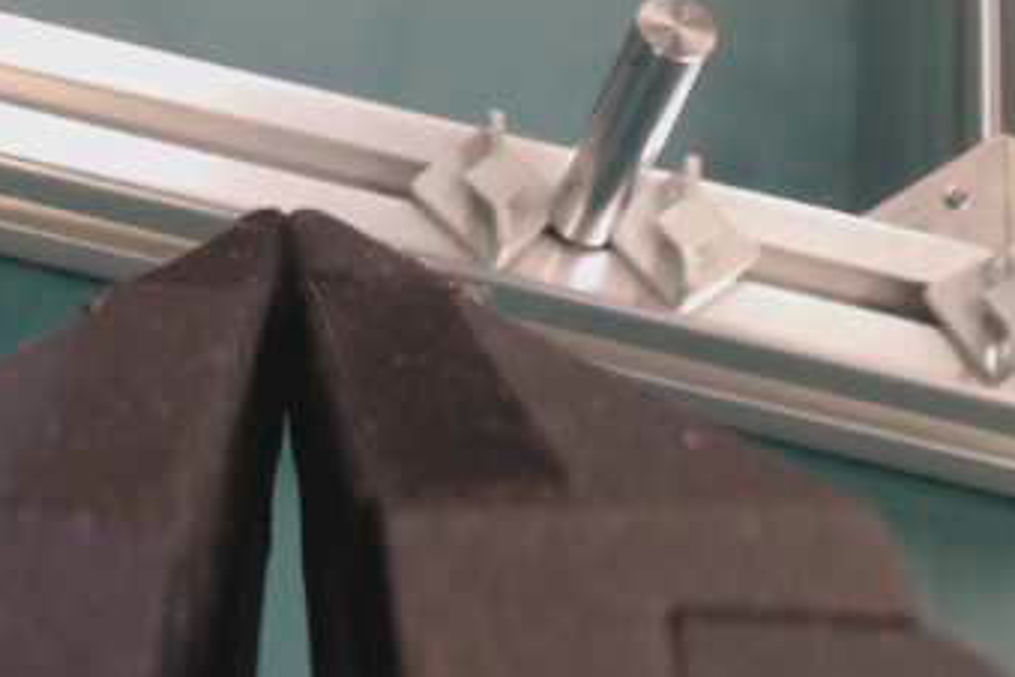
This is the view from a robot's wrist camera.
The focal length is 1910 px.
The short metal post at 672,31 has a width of 1.2 centimetres.
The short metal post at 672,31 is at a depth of 27.6 centimetres.
